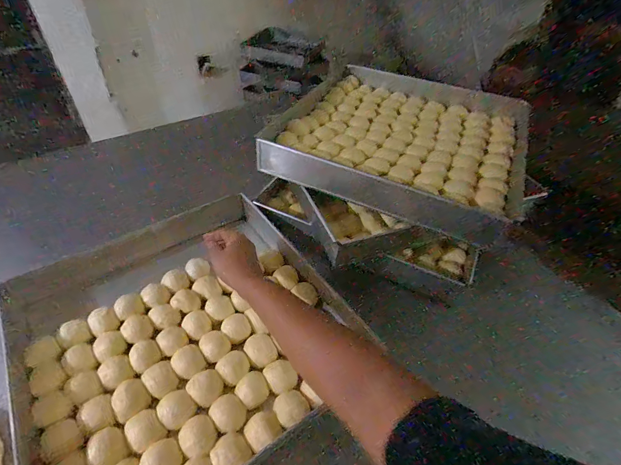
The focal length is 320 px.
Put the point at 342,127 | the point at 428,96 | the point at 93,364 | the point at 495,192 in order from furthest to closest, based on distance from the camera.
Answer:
the point at 428,96, the point at 342,127, the point at 495,192, the point at 93,364

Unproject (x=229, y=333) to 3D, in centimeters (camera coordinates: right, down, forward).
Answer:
(-12.2, 15.2, 47.9)

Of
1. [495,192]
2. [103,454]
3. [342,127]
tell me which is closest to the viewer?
[103,454]

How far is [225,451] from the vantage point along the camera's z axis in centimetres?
37.3

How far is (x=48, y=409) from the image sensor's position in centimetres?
38.0

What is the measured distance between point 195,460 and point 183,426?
0.132 ft

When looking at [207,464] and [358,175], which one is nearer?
[207,464]

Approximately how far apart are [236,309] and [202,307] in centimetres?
5.2

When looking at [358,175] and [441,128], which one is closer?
[358,175]

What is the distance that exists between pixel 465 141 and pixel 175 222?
0.61m

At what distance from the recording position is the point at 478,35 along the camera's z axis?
0.64 m

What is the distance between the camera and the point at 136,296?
49.9cm

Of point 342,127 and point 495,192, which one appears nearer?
point 495,192

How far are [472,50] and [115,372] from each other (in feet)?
2.81

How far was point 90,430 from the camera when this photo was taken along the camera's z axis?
1.220 ft

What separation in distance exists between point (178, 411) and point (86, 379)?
13.5cm

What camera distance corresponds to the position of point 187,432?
38.1 centimetres

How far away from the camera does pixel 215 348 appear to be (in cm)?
46.1

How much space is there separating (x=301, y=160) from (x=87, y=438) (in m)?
0.47

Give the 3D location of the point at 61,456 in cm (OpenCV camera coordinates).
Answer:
(-28.1, 25.3, 34.7)

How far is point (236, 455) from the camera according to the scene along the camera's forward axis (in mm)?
371

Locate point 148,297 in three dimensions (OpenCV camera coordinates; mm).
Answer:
(-260, 103, 504)

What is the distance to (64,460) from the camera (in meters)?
0.35
